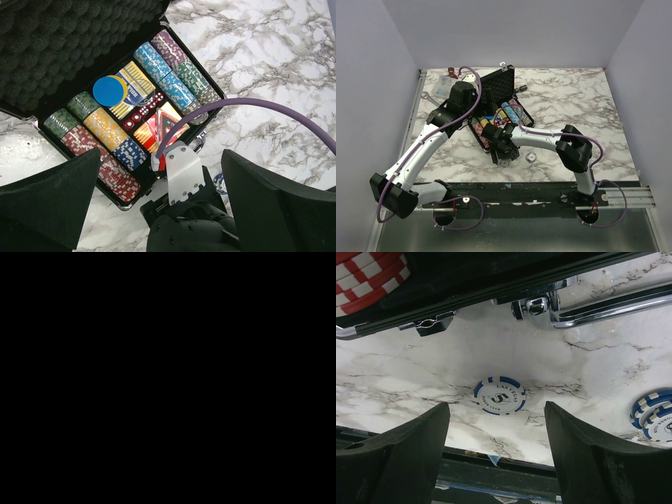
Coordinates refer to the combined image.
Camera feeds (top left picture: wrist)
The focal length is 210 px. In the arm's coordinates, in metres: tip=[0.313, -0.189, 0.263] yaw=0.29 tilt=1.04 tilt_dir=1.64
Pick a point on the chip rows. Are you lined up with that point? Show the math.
Chip rows: pixel (113, 144)
Where the gripper would land if lowered vertically: (121, 154)
Error right in the image ≈ -0.014 m
Error up in the image ≈ 0.016 m
Image right, in the arm's axes = (cos(yaw), sin(yaw)) = (cos(0.29), sin(0.29)) = (0.958, 0.286)
Image up, in the arm's axes = (-sin(yaw), cos(yaw)) = (-0.286, 0.958)
Move = error right · image right + error up · image up = -0.014 · (0.958, 0.286) + 0.016 · (-0.286, 0.958) = (-0.018, 0.011) m
Target = tip + move = (0.313, -0.189) + (-0.018, 0.011) = (0.295, -0.178) m
Length of the move = √((-0.018)² + 0.011²) = 0.021 m
Lined up (within 0.02 m)? 0.021 ≥ 0.02, so no
